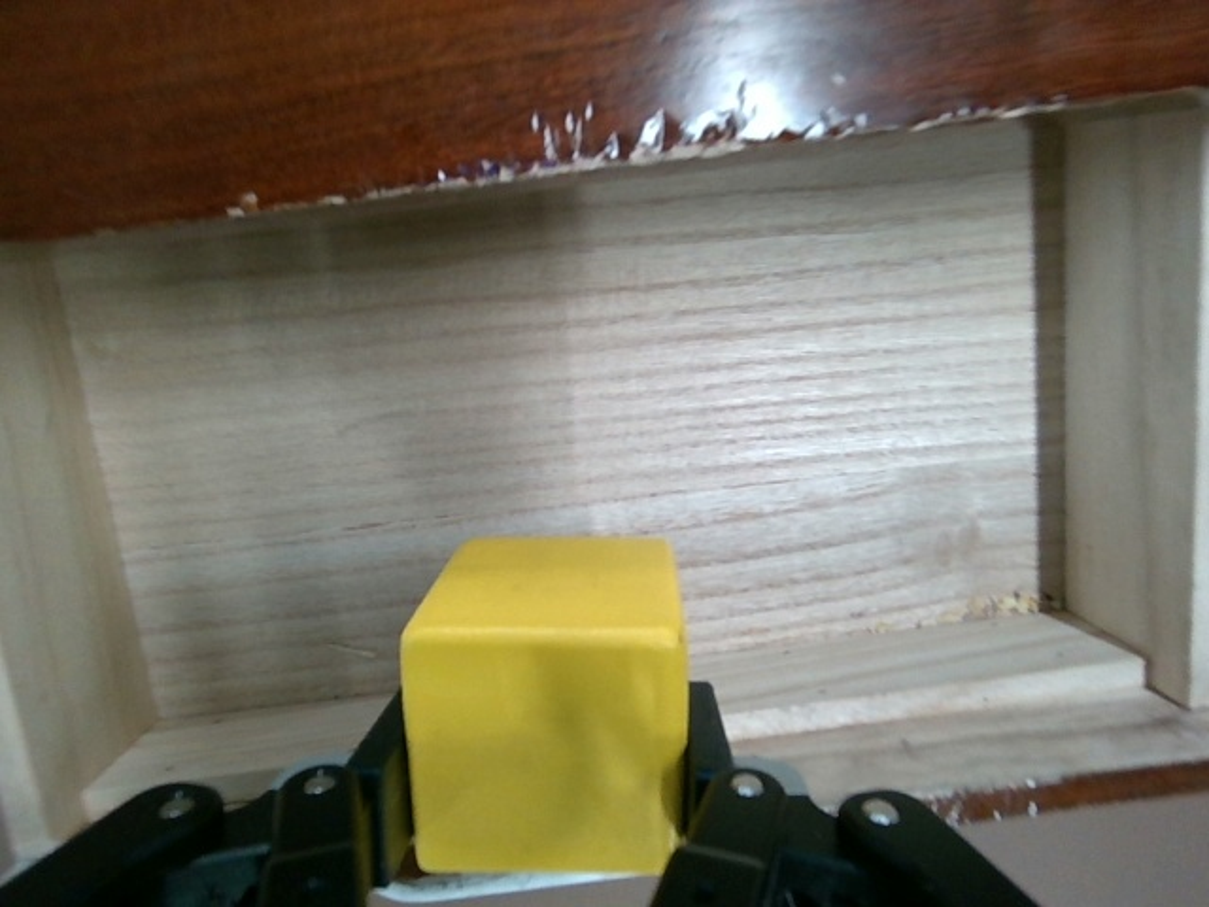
the block width estimate: 5.4 centimeters
